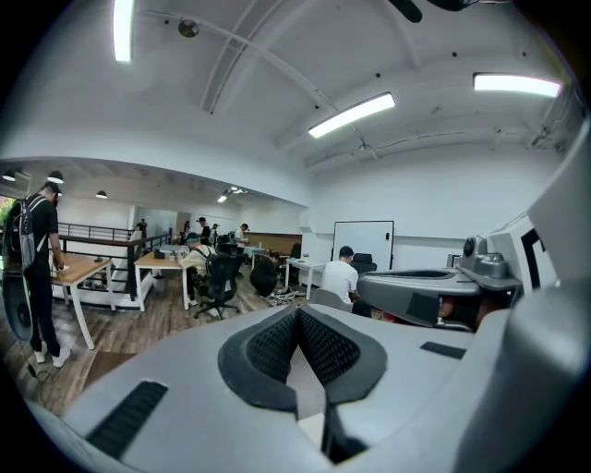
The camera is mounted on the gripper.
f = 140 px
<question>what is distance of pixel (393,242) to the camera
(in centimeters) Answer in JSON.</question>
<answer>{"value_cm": 221.0}</answer>
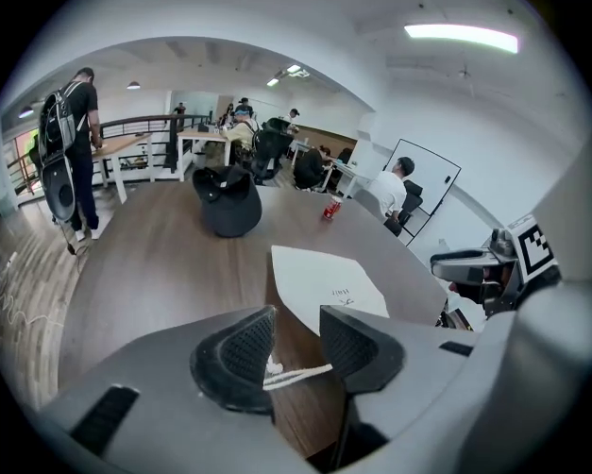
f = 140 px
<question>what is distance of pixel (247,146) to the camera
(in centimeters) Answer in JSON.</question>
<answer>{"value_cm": 173.3}</answer>
